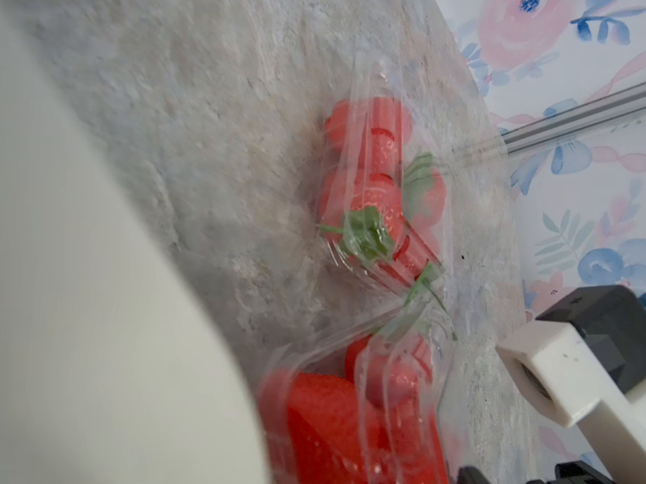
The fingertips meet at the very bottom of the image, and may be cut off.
### how far till the fingertips are even with the strawberry at (328,462)
Use millimetres. Answer in JSON.
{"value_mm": 12}

### how far left-right is the strawberry at (328,462) relative to the hand
Use millimetres. Answer in JSON. Use signs: + is right.
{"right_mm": -6}

